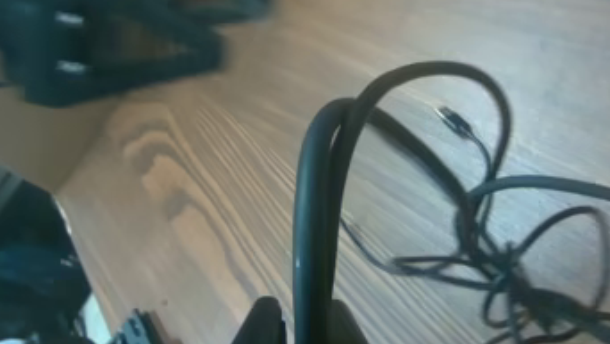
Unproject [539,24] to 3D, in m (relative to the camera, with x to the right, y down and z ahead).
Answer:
(0.203, -0.128, 0.490)

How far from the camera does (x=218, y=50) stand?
0.230 meters

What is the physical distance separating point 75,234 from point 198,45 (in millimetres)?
711

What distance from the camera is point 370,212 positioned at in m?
0.526

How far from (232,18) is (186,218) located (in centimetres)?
43.1

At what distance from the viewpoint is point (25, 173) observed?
933 millimetres

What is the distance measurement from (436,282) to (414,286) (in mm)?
18

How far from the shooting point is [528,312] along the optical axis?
1.322 feet

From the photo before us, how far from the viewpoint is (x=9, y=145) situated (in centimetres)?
90.0

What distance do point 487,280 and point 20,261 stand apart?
6.720 ft

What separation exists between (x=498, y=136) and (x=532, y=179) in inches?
1.98

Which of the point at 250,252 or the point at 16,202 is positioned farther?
the point at 16,202

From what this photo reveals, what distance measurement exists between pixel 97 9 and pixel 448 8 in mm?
426

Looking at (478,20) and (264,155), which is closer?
(478,20)

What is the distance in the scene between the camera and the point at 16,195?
224.4 cm

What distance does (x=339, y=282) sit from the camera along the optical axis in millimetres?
515

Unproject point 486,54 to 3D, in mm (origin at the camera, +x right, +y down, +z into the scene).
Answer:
(164, -106, 514)

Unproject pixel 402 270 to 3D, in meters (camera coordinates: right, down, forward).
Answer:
(0.079, 0.079, 0.480)

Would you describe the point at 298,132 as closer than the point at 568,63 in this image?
No

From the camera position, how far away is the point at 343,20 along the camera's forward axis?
0.667 m

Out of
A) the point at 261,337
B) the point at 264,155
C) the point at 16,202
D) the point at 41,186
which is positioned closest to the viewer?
the point at 261,337

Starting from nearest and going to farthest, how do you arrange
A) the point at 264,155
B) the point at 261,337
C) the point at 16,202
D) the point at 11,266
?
the point at 261,337 → the point at 264,155 → the point at 11,266 → the point at 16,202

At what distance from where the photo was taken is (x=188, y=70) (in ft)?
0.767
